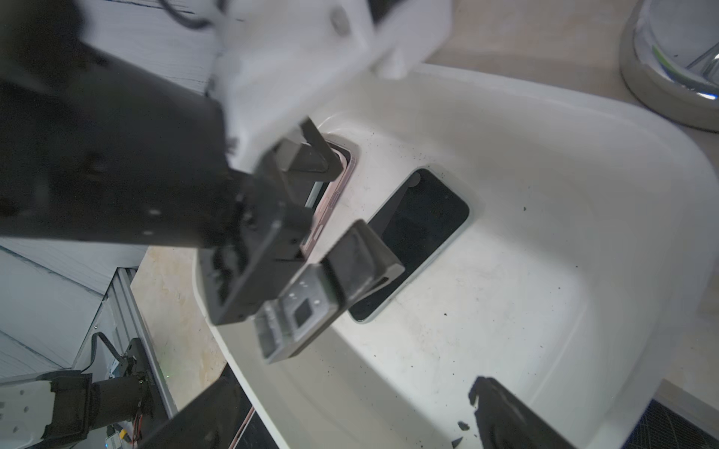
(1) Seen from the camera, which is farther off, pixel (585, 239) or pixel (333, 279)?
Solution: pixel (585, 239)
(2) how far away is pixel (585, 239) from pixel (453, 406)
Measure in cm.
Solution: roughly 15.4 cm
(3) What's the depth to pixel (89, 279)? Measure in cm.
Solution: roughly 54.8 cm
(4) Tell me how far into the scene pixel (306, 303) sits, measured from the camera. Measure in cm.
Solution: roughly 10.0 cm
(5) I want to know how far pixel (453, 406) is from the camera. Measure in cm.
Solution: roughly 20.3 cm
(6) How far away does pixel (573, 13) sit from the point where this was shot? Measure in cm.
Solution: roughly 21.6 cm
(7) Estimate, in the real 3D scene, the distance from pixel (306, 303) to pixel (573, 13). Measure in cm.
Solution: roughly 31.1 cm
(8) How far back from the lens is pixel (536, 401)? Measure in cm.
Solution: roughly 17.7 cm
